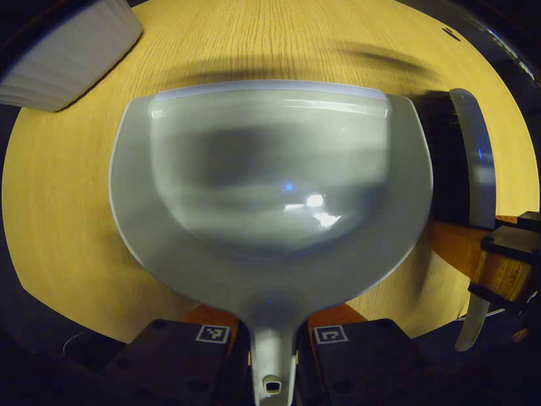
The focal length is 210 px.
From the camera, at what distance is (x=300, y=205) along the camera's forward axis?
145 mm

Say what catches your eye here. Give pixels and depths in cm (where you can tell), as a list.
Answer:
- white ribbed bin [64, 61]
- dustpan [273, 184]: 14.4 cm

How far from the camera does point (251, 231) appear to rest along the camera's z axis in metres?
0.144

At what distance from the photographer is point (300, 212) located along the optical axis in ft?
0.474

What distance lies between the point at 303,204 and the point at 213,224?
6.6 cm

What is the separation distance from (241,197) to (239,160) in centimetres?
2.9

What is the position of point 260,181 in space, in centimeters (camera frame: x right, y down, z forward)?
(-0.7, -1.7, 14.4)

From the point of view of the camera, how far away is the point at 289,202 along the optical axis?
0.474 ft

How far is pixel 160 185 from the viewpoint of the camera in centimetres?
14.0

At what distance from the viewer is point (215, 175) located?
143 mm

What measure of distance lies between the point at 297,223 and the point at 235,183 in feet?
0.178

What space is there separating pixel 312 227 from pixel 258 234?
39 mm

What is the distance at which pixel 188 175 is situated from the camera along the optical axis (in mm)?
143

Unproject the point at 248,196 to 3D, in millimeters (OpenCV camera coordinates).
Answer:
(-15, -5, 144)

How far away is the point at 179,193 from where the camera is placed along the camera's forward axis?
5.64 inches
